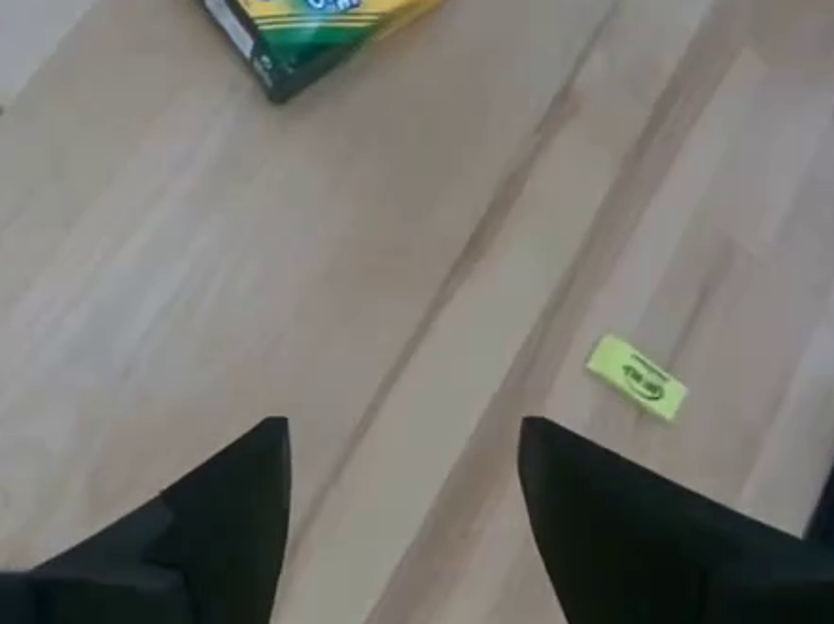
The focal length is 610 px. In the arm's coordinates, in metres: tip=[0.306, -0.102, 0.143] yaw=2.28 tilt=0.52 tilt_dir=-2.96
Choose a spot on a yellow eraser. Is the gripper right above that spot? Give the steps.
Yellow eraser: at (619, 362)
Spot straight below the gripper: (279, 419)
Gap right in the image ≈ 0.160 m
Gap up in the image ≈ 0.025 m
Image right, in the arm's axes = (cos(yaw), sin(yaw)) = (cos(2.28), sin(2.28)) = (-0.651, 0.759)
Image up, in the arm's axes = (-sin(yaw), cos(yaw)) = (-0.759, -0.651)
Move = gap right · image right + gap up · image up = 0.160 · (-0.651, 0.759) + 0.025 · (-0.759, -0.651) = (-0.123, 0.105) m
Goal = tip + move = (0.306, -0.102) + (-0.123, 0.105) = (0.183, 0.003) m
Length of the move = √((-0.123)² + 0.105²) = 0.162 m
Lined up (within 0.02 m)? 0.162 ≥ 0.02, so no
